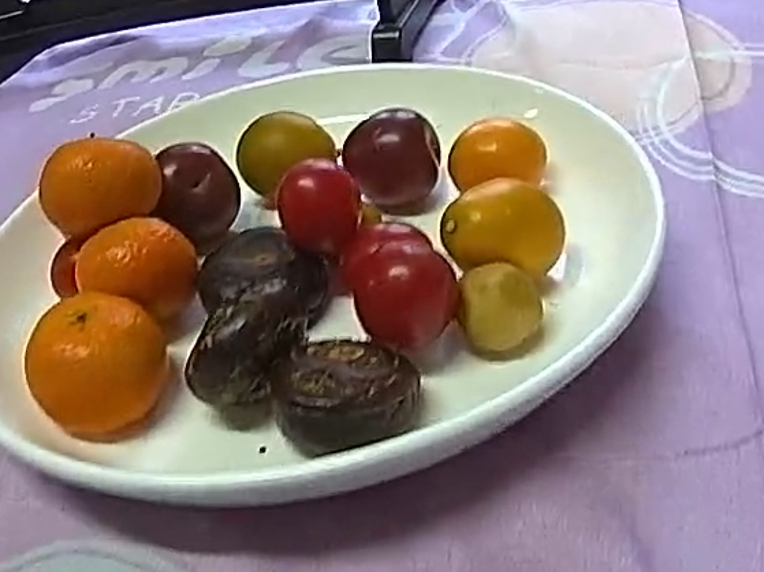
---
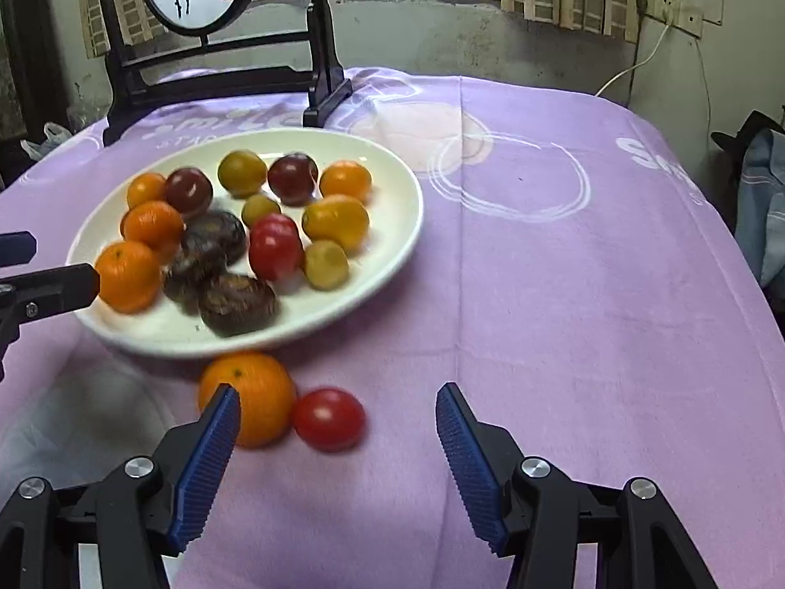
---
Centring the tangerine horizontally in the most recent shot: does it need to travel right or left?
Right
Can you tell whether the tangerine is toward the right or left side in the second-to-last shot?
Left
